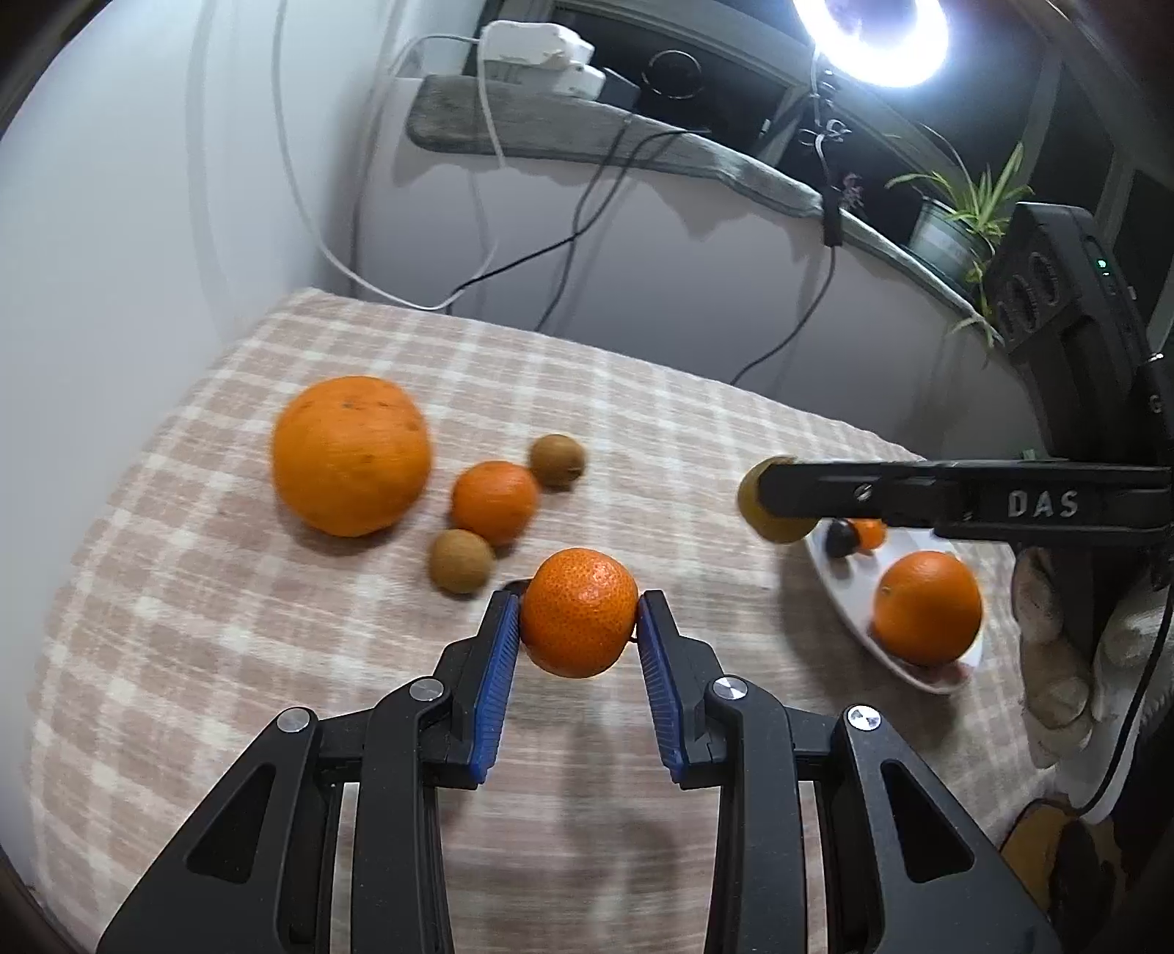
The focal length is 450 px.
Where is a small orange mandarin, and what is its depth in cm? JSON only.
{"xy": [578, 622], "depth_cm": 11.0}
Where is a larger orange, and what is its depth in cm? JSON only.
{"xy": [927, 607], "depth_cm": 17.7}
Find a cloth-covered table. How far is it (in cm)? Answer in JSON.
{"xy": [661, 441], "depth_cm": 28.8}
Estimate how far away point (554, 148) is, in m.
0.343
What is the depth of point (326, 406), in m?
0.157
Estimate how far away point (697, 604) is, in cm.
20.9
